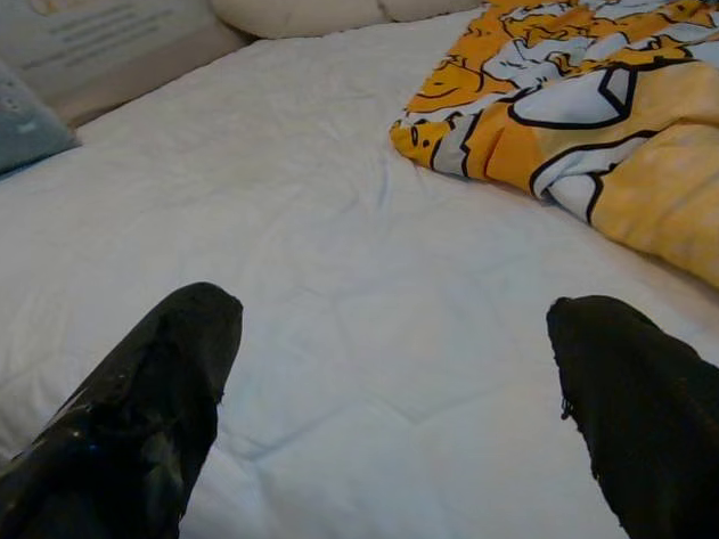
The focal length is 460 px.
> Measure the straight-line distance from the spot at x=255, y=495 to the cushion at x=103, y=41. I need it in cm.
107.1 cm
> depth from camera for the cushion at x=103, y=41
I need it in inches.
38.6 in
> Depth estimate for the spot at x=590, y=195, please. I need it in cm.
33.2 cm
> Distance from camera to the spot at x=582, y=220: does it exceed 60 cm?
No
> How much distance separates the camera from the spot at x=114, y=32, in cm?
100.3 cm
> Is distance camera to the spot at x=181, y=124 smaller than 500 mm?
No
